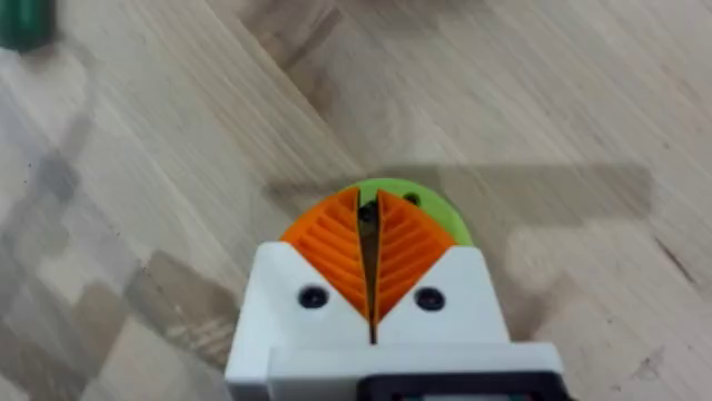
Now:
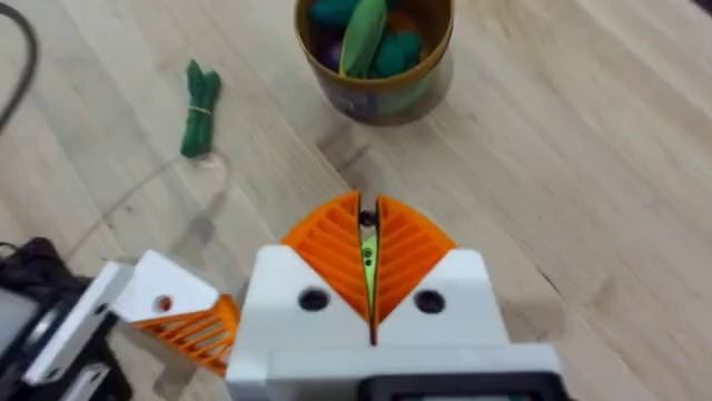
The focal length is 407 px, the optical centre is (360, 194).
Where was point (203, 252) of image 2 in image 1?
[63, 217]
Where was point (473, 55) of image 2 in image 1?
out of view
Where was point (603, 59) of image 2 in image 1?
out of view
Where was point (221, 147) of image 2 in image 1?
[75, 32]
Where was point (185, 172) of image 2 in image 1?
[17, 79]
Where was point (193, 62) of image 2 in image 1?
out of view
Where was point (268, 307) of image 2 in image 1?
on the gripper
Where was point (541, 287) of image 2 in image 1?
[657, 276]
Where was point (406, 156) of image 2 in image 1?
[409, 33]
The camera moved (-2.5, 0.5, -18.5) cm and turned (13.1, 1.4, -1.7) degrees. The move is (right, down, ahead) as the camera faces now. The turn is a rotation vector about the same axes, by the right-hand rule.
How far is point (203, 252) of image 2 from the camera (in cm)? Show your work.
Match in image 1: (63, 217)
Lens distortion: small
With the camera's turn undone = (63, 217) rotated by (-13.1, -1.4, 1.7) degrees = (34, 305)
Shift in x = 34 - 203 = -169 px
Pixels from centre = 34 - 360 = -326 px
Depth = (focal length * move right - pixels from centre * move ahead) / shift = (407 * (-2.5) - (-326) * (-18.5)) / (-169) = (-1017.5 - 6031) / (-169) = -7048.5 / (-169) = 41.7 cm
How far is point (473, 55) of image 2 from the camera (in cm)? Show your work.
Match in image 1: out of view, so can't triangulate
Depth ≈ 44.1 cm
